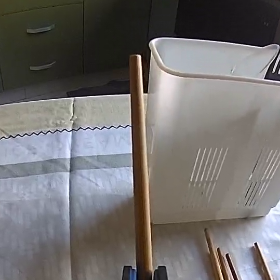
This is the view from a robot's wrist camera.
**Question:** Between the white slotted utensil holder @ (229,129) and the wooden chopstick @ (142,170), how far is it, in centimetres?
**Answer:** The distance is about 10.8 centimetres.

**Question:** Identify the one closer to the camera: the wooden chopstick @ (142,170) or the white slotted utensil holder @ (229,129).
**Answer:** That's the wooden chopstick.

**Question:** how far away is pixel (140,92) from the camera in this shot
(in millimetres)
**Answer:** Around 153 millimetres.

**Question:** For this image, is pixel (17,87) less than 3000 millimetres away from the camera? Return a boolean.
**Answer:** true

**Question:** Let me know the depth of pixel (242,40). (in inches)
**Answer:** I'd say 47.0 inches.

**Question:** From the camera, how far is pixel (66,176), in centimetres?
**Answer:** 33.2 centimetres from the camera.

